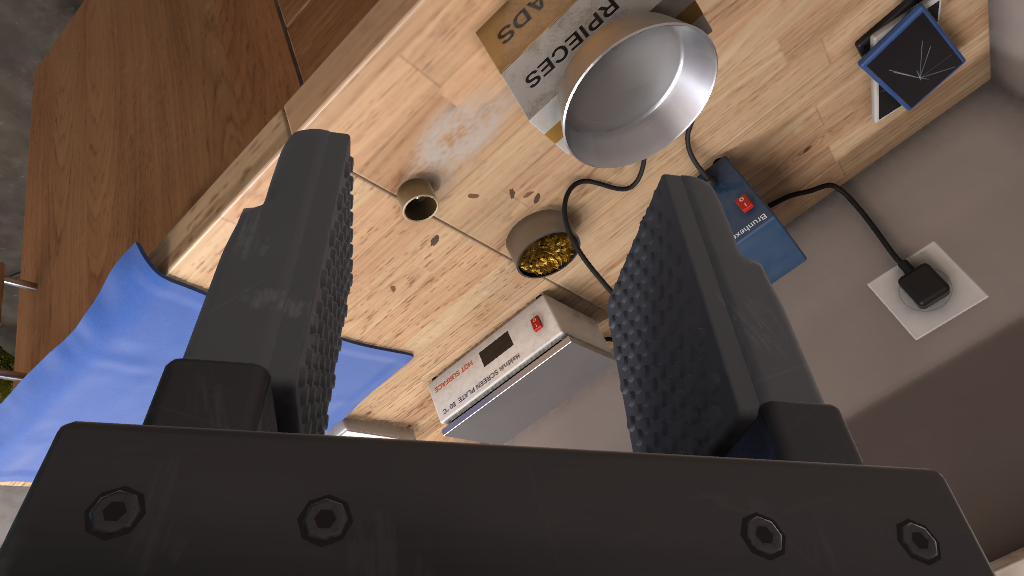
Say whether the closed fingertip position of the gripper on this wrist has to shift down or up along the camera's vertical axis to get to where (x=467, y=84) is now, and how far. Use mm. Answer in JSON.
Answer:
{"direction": "up", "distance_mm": 139}

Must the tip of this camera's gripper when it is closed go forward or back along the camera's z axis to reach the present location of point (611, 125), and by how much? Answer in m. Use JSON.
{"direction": "forward", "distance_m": 0.296}

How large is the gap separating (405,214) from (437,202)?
0.028 m

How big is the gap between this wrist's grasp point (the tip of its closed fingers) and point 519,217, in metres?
0.500

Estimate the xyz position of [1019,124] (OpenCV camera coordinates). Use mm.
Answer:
(553, -178, 717)

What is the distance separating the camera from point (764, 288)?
0.103 metres

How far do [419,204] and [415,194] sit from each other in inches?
1.27

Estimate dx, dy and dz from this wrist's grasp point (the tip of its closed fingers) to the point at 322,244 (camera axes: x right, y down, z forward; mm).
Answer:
(-24, 5, -37)

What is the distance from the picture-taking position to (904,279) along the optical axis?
716mm

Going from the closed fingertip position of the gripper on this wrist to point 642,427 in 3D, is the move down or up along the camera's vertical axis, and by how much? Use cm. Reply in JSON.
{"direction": "down", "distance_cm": 3.6}

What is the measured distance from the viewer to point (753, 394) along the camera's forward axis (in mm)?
89

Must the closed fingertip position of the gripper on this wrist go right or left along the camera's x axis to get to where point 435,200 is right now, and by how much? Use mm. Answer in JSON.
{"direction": "left", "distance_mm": 59}

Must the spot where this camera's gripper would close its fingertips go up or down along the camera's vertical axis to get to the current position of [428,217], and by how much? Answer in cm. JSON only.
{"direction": "up", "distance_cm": 4.7}

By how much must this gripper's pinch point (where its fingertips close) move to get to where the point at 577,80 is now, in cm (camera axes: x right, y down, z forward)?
(3.9, -10.1, 22.6)

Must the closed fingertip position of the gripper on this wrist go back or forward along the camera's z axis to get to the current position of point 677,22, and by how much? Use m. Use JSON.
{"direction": "forward", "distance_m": 0.219}

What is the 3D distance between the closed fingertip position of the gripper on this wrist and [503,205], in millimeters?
480

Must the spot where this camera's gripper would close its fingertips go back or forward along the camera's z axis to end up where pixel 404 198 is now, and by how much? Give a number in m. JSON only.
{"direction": "forward", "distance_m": 0.399}

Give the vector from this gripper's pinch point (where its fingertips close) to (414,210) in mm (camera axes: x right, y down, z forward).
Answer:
(-79, -54, 423)

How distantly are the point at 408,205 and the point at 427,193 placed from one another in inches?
1.29

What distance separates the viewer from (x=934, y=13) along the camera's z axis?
23.42 inches
